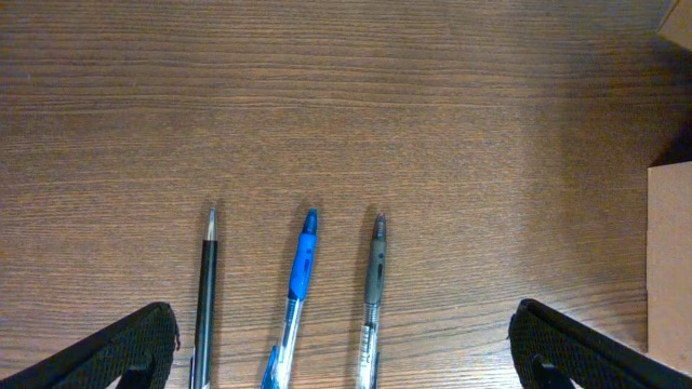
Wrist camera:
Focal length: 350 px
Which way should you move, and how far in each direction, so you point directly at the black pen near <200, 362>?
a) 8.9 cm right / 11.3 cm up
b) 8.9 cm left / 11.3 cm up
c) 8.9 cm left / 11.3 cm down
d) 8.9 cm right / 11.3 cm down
c
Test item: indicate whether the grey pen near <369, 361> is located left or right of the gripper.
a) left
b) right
b
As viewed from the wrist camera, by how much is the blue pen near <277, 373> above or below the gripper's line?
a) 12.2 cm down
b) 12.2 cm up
a
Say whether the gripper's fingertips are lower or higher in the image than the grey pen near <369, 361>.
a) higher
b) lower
a
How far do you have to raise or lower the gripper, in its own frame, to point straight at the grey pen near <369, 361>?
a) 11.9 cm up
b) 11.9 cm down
b
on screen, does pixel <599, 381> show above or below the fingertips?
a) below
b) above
a
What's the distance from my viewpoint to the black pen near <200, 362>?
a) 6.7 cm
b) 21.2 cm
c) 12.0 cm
b
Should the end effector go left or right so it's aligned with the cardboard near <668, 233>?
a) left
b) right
b
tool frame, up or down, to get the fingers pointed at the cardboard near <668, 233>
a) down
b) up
a
